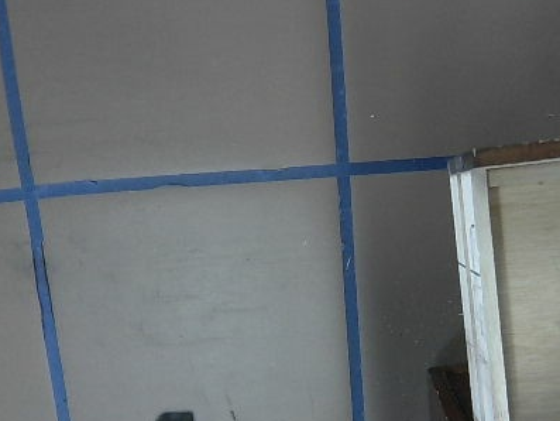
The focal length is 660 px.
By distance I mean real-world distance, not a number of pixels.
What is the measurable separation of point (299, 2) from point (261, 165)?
122 millimetres

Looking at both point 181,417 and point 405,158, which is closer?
point 181,417

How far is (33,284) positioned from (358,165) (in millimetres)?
269

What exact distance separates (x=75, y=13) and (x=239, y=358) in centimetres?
28.4

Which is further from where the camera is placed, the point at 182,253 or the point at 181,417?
the point at 182,253

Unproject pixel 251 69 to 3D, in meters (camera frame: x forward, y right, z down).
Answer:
(0.501, -0.020, -0.103)

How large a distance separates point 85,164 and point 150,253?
0.268 feet

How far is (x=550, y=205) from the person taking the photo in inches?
15.25

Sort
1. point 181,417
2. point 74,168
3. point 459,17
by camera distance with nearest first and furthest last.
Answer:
point 181,417, point 459,17, point 74,168

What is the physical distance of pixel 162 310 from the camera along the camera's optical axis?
0.53 meters

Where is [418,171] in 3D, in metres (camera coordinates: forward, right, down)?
(0.500, 0.106, -0.030)

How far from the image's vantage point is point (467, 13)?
1.590ft

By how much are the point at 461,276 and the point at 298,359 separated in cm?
17.9

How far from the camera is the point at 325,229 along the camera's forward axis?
20.10 inches

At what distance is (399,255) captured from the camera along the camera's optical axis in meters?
0.51

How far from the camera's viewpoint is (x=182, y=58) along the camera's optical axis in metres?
0.50

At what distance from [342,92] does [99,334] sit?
0.877 ft

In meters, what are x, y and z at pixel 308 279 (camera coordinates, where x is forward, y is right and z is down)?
(0.516, 0.022, 0.054)

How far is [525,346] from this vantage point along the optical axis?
0.39m

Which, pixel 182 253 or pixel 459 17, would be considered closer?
pixel 459 17

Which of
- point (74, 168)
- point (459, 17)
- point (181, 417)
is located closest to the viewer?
point (181, 417)

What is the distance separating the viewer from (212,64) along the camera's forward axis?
0.50m

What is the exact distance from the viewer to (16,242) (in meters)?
0.53
